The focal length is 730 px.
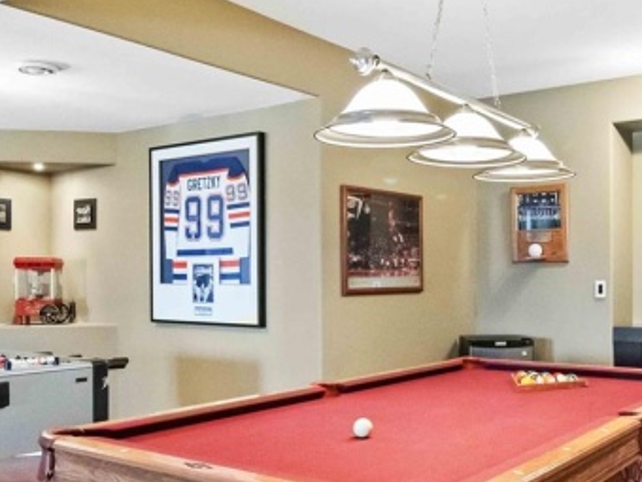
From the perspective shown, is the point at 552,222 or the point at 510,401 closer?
the point at 510,401

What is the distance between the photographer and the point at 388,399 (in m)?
2.78

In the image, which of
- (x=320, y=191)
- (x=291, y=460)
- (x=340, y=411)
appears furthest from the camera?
(x=320, y=191)

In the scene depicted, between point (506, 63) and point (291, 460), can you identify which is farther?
point (506, 63)

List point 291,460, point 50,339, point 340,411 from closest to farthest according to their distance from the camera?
point 291,460 → point 340,411 → point 50,339

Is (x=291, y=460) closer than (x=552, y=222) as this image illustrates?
Yes

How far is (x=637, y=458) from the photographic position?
2146 millimetres

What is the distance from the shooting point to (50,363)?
11.5 ft

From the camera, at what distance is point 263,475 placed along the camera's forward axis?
5.23ft

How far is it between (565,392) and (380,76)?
1503 mm

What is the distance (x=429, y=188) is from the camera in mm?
5181

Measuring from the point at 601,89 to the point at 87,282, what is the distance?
4.06m

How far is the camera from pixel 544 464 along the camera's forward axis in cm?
160

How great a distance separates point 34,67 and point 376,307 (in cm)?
235

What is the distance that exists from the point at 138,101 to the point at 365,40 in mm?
1428

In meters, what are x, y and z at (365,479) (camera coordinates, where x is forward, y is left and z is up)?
(1.64, -0.11, -0.55)

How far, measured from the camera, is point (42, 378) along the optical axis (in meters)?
3.24

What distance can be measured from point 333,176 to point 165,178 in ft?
4.62

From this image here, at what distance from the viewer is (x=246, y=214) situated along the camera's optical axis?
469 centimetres

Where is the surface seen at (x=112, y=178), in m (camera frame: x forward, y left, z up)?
(5.72, 1.53, 0.44)

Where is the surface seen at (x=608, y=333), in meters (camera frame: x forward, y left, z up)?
(4.72, -1.96, -0.63)

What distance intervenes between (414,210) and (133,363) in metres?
2.34

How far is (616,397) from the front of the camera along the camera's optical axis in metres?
2.67
